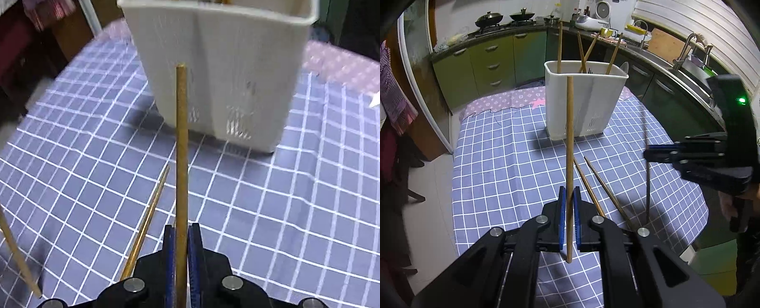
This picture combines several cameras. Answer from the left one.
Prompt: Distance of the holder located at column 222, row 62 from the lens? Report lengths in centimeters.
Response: It's 18.6cm away.

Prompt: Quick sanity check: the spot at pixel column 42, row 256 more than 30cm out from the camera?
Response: no

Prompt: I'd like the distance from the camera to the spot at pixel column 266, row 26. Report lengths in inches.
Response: Roughly 5.6in.

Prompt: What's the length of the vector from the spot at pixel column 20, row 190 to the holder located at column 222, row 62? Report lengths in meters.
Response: 0.278m or so.

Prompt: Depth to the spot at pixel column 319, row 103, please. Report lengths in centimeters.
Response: 29.1cm, roughly.

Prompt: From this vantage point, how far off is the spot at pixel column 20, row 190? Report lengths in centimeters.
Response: Looks like 27.6cm.

